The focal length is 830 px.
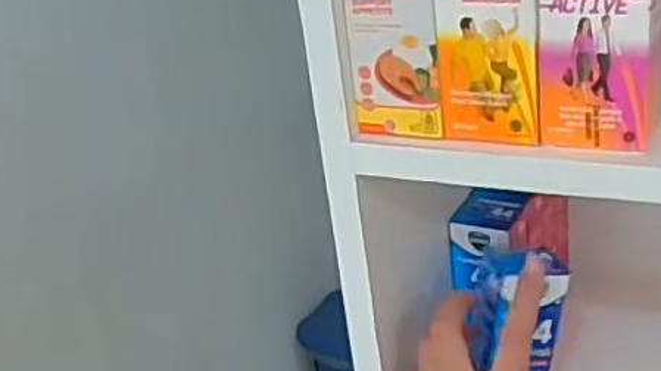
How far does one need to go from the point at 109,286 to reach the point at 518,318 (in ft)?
4.032

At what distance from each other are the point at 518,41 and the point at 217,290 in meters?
1.473

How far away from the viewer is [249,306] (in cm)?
185.6

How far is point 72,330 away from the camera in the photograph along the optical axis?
4.882 ft

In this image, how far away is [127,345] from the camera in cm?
159.8

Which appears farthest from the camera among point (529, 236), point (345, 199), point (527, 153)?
point (529, 236)

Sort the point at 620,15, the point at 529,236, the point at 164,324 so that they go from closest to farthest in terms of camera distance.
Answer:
the point at 620,15 < the point at 529,236 < the point at 164,324

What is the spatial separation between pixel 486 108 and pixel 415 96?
3.7cm

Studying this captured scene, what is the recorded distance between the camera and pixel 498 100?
0.380 meters

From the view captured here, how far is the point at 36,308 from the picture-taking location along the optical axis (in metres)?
1.422

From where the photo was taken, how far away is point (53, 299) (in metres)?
1.455

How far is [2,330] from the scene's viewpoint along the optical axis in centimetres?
136.2

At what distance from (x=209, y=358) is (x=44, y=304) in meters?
0.424

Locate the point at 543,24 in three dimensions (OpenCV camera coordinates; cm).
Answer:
(9.3, -7.1, 35.5)

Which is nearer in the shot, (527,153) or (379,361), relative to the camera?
(527,153)

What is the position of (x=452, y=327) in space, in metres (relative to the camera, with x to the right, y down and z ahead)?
(0.066, 0.077, 0.448)

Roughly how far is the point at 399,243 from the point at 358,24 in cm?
13.7

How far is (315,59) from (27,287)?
3.691ft

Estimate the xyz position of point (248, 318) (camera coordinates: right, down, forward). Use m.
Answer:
(-0.173, 0.287, 1.840)

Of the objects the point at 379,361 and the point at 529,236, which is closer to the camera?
the point at 379,361

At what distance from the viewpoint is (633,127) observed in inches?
13.98

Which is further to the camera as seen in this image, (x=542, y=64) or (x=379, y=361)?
(x=379, y=361)

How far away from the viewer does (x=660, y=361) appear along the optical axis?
0.528 meters
